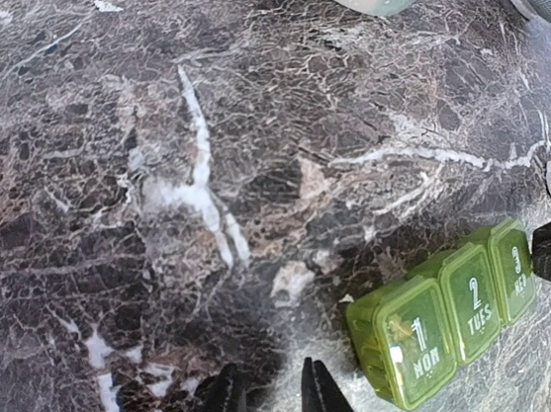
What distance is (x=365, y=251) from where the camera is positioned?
12.2 cm

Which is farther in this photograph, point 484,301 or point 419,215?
point 419,215

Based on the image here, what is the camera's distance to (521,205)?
161mm

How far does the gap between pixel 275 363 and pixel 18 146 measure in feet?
0.365

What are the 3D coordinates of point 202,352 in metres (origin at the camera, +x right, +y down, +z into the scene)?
(-0.023, 0.046, 0.098)

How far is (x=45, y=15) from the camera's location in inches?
3.72

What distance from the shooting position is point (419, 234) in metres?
0.131

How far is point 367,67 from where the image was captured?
0.136 metres

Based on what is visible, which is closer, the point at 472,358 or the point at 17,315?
the point at 17,315

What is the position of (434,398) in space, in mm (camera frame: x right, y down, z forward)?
(71, 86, 123)

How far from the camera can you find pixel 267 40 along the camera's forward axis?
0.122 m

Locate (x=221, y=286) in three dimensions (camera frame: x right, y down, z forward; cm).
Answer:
(-1.7, 2.5, 10.3)

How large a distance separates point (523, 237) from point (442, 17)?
5.30 inches

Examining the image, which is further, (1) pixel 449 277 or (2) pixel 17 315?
(1) pixel 449 277

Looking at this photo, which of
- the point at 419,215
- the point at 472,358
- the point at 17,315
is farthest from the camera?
the point at 419,215

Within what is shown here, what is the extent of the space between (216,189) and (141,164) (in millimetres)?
25

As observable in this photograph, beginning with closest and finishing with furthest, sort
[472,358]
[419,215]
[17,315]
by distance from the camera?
[17,315], [472,358], [419,215]

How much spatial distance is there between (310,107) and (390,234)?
57 mm

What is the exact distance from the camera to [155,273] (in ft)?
0.320

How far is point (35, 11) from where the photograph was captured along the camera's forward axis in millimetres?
93

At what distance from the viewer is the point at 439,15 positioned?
6.48 inches

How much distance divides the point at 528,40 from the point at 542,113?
76mm

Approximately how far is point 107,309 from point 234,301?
40 mm
